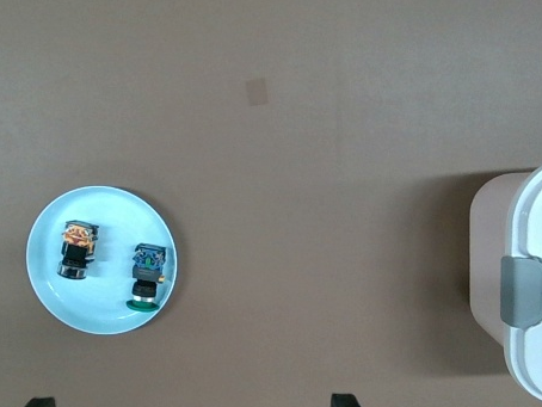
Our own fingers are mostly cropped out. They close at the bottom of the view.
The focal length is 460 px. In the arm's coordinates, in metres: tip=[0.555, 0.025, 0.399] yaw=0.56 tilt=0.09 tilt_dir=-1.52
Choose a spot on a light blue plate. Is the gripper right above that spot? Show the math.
Light blue plate: at (91, 304)
Where the gripper would land: (231, 225)
Gap right in the picture ≈ -0.178 m
Gap up in the picture ≈ -0.096 m
Picture right, in the arm's axes = (cos(yaw), sin(yaw)) = (cos(0.56), sin(0.56)) = (0.847, 0.531)
Picture up, in the arm's axes = (-sin(yaw), cos(yaw)) = (-0.531, 0.847)
Move = gap right * picture right + gap up * picture up = -0.178 * (0.847, 0.531) + (-0.096) * (-0.531, 0.847) = (-0.100, -0.176) m
Goal = tip + move = (0.555, 0.025) + (-0.100, -0.176) = (0.455, -0.151) m
Length of the move = sqrt((-0.100)^2 + (-0.176)^2) = 0.202 m
Lined up (within 0.02 m)? 0.202 >= 0.02, so no
